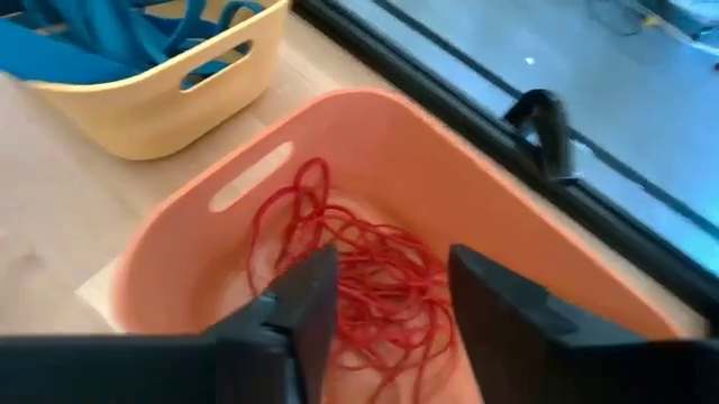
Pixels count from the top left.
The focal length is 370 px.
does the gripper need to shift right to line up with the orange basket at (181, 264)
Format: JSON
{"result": false}
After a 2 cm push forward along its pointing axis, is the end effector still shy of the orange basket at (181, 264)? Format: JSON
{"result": true}
